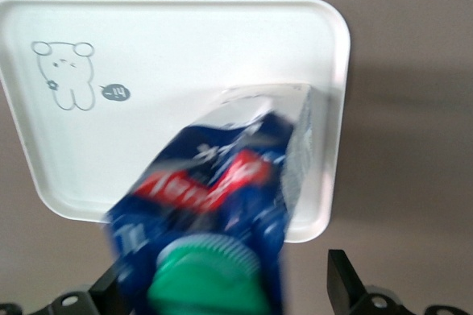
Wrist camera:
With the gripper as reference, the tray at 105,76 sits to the left.
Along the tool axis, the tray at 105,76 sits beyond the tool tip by 13.3 cm.
